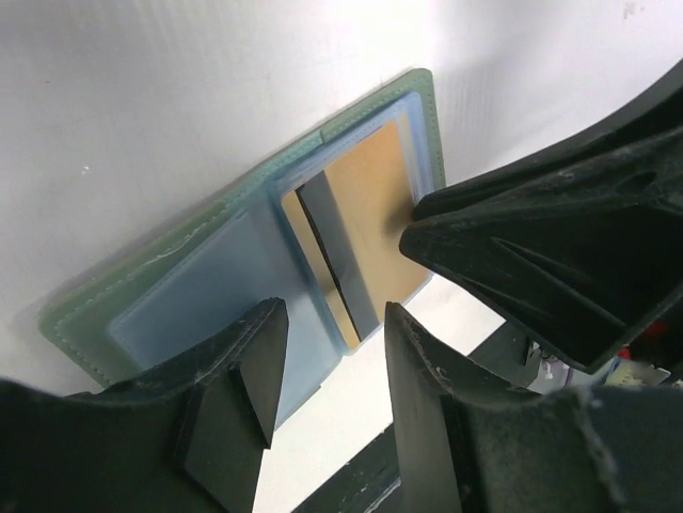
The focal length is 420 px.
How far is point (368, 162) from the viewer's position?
0.550ft

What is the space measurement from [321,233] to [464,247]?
0.05 m

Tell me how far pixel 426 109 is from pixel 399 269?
7.4 centimetres

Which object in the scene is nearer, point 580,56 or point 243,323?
point 243,323

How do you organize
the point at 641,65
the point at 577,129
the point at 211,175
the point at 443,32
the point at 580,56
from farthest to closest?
the point at 641,65, the point at 577,129, the point at 580,56, the point at 443,32, the point at 211,175

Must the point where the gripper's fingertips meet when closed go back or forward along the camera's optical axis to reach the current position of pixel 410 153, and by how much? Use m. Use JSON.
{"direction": "forward", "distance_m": 0.032}

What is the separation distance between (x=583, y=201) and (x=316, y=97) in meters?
0.09

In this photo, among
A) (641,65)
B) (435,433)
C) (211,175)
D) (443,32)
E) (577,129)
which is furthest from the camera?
(641,65)

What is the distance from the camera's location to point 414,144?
0.597ft

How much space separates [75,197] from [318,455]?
7.20 inches

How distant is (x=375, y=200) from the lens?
0.18m

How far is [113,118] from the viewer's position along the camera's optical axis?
110 millimetres

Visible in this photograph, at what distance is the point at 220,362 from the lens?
89 mm

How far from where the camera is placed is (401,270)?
208 mm

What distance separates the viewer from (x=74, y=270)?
11.7cm

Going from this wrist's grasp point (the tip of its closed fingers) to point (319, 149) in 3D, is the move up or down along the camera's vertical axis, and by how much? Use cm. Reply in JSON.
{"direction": "up", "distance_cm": 5.4}

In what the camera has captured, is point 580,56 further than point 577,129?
No

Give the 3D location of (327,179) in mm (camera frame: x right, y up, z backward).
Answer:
(-3, 28, -157)

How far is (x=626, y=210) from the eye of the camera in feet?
0.41

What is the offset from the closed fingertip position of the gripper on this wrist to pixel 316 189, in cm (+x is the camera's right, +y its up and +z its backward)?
(-0.3, 4.0, -0.7)

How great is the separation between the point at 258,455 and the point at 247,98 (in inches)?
4.03

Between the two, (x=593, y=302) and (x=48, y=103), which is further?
(x=593, y=302)

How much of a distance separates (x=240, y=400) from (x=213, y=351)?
0.55 inches

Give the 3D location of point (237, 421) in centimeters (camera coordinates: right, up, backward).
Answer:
(-2.0, -3.4, -8.6)

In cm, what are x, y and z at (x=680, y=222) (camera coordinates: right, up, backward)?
(10.0, 0.9, -11.9)

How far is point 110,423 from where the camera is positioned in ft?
0.15

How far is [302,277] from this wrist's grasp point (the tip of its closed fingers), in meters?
0.02
